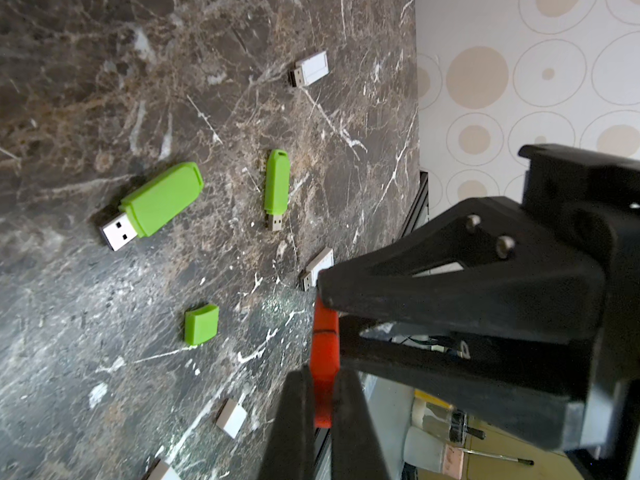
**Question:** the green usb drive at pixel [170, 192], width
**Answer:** 19 mm

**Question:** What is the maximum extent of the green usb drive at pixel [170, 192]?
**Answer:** 52 mm

